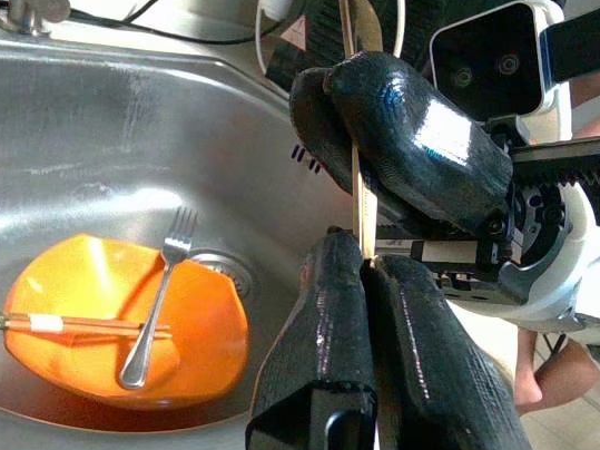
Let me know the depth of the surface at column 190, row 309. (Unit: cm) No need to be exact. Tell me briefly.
Approximately 44cm.
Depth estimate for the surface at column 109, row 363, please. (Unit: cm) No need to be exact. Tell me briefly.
Somewhere near 37cm.
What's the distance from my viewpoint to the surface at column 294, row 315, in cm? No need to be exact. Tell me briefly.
Roughly 8cm.
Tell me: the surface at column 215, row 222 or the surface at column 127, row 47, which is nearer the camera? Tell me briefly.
The surface at column 127, row 47.
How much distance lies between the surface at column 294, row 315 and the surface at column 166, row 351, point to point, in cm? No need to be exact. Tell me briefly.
Best guess: 38cm.
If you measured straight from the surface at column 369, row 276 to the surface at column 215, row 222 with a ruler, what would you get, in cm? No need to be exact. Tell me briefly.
approx 54cm
